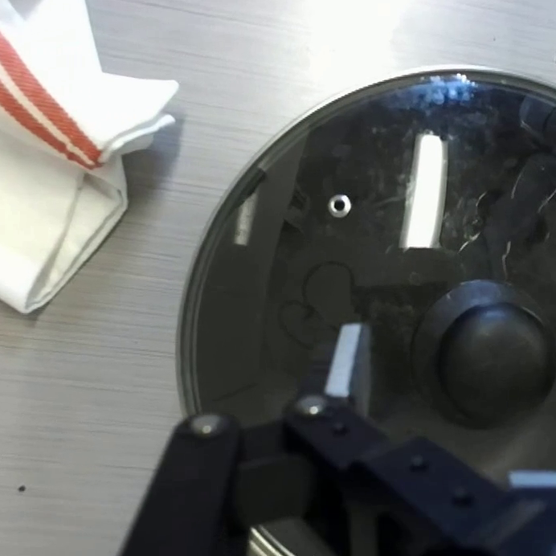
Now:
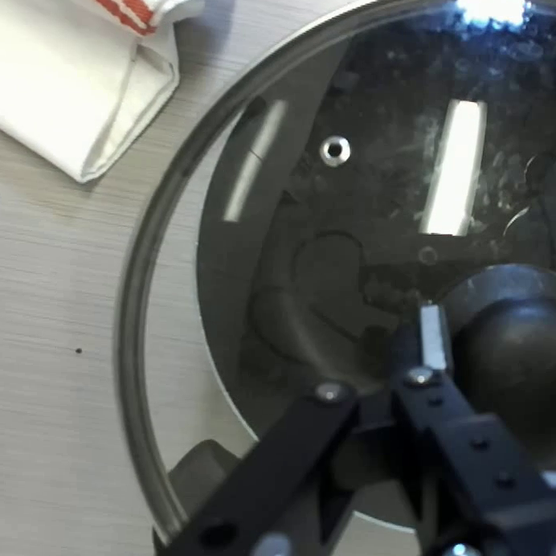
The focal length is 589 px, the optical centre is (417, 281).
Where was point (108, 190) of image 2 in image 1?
[53, 317]
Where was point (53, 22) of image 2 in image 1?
out of view
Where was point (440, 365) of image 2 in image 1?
moved
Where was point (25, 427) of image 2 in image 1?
out of view
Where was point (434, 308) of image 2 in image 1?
moved
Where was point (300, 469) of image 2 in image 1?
on the gripper
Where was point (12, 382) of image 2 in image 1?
out of view
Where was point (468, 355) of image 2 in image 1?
moved
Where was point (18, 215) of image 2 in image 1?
out of view
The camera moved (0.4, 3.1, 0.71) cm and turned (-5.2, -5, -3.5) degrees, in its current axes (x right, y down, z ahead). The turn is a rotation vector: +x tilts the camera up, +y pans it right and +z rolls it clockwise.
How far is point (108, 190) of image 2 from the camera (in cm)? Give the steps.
Same point in image 1: (53, 317)
Lens distortion: small
Without the rotation = (53, 317) rotated by (5.2, 5, 3.5) degrees = (121, 243)
Shift in y = 243 - 190 = 53 px
Pixels from centre = 243 - 281 = -38 px
Depth = (focal length × move down - pixels from centre × move ahead) / shift = (589 × 3.1 - (-38) × 0.71) / 53 = (1825.9 - (-26.98)) / 53 = 1852.88 / 53 = 35.0 cm
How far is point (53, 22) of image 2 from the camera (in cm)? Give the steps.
Same point in image 1: out of view, so can't triangulate
Depth ≈ 32.2 cm
